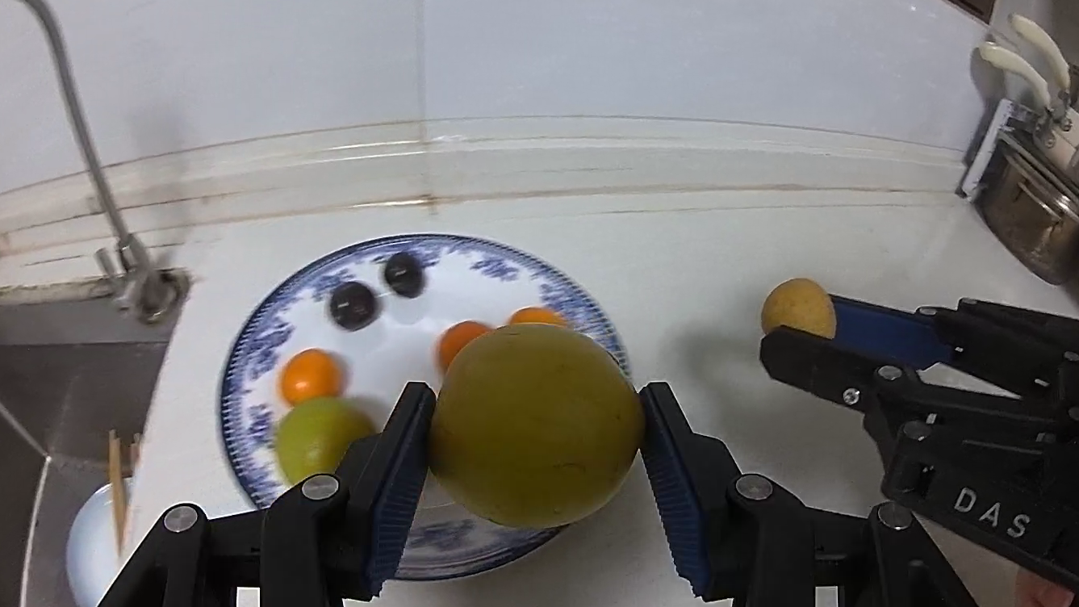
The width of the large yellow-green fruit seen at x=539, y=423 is 1.7 inches.
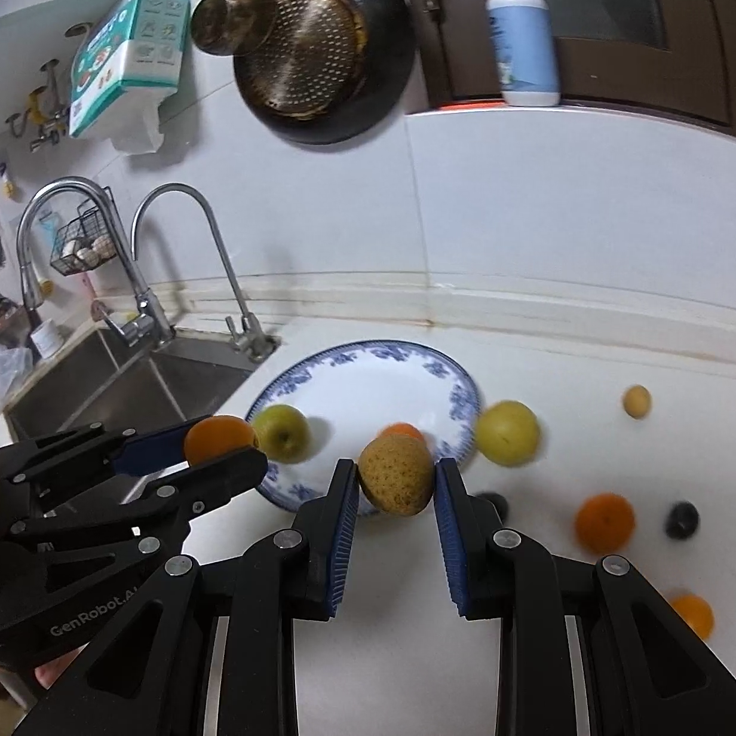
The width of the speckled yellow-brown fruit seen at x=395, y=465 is 0.9 inches.
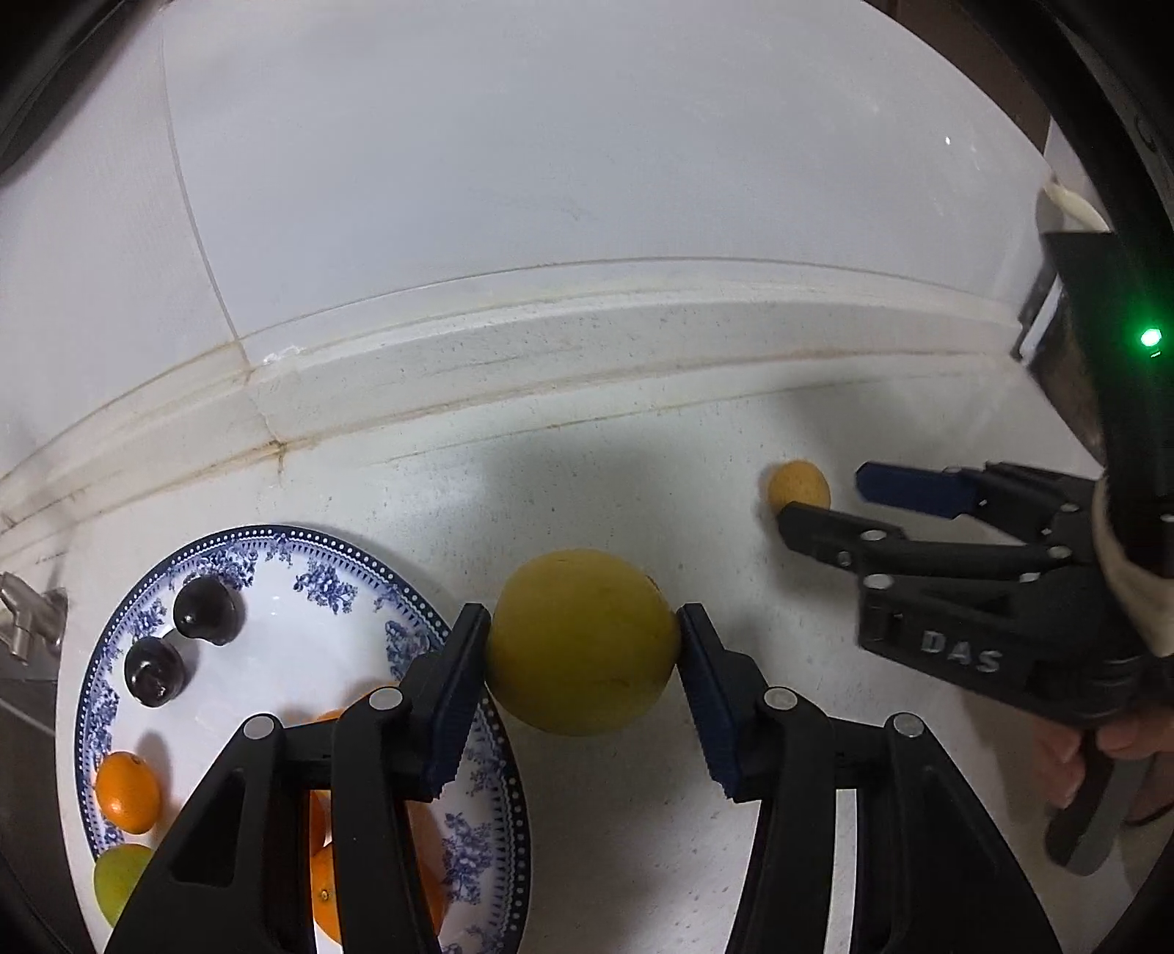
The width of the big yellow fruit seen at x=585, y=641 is 1.7 inches.
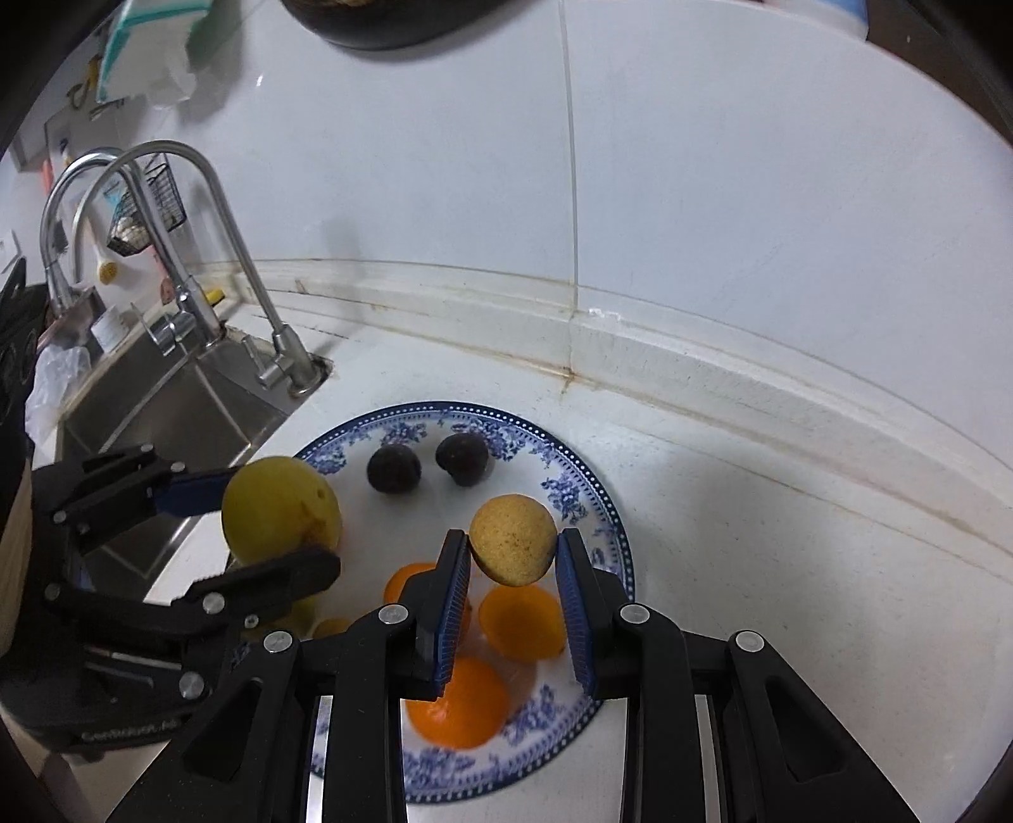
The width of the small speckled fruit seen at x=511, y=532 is 1.0 inches.
